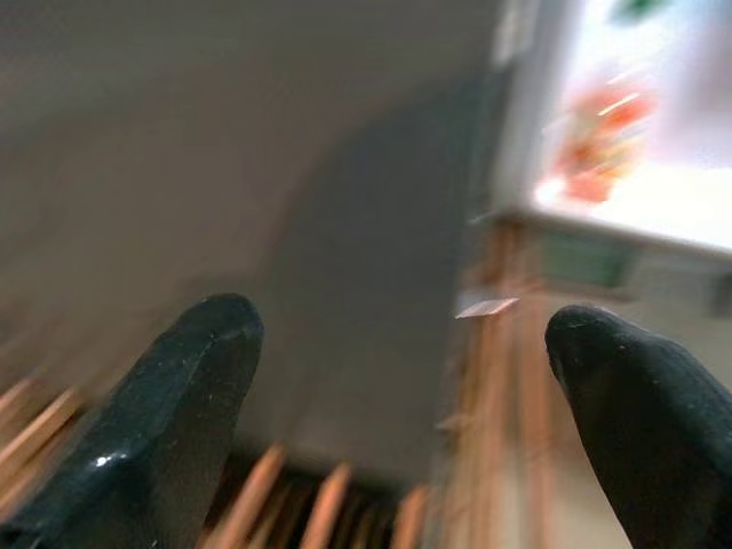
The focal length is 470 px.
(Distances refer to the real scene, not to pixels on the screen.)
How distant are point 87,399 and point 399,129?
26.8cm

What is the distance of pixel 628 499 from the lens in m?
0.07

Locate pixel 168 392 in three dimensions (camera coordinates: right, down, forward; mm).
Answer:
(-27, 16, 63)

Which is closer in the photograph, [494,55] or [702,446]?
[702,446]

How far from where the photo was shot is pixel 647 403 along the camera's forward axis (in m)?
0.07

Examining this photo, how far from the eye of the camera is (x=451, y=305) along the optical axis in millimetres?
194

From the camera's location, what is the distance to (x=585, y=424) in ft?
0.29

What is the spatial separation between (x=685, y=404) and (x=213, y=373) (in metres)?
0.07

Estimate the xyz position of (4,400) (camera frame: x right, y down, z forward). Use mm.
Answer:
(-248, 86, 314)

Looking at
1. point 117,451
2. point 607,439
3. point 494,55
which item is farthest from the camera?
point 494,55

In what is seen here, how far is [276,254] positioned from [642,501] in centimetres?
15.2

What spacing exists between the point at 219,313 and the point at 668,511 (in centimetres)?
7.7

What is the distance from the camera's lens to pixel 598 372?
0.08 meters

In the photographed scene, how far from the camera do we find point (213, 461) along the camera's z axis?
76 mm

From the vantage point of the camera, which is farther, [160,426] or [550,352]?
[550,352]

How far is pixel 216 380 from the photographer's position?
0.243ft

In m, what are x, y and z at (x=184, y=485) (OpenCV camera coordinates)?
(-0.026, 0.030, 0.066)

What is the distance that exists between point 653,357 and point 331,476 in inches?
9.85

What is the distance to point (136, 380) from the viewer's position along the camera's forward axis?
0.06 meters

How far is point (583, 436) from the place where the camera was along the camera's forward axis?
89 millimetres

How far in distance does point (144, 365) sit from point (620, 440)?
7.5cm

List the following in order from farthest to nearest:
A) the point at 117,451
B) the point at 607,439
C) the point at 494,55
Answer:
the point at 494,55
the point at 607,439
the point at 117,451

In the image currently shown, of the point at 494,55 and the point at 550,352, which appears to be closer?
the point at 550,352
